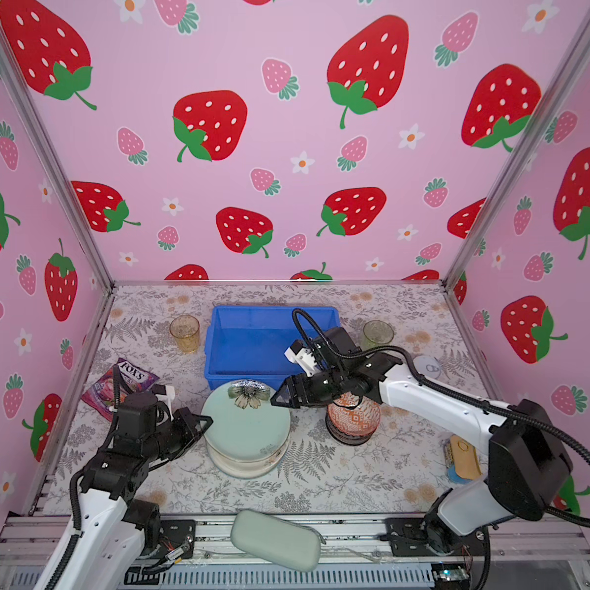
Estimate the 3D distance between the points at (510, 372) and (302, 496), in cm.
65.4
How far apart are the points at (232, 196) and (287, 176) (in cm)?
16.7
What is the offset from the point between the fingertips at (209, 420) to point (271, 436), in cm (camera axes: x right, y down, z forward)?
13.4, 2.9, -2.1
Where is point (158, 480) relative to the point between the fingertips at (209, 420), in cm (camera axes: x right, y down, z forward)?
-12.7, 15.4, 5.1
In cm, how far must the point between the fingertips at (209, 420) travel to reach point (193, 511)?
20.7
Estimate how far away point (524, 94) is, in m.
0.829
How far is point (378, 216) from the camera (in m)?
1.086
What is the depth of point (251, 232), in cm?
112.9
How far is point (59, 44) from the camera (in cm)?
75.1
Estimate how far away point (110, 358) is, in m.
1.053
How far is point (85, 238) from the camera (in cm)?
109.4
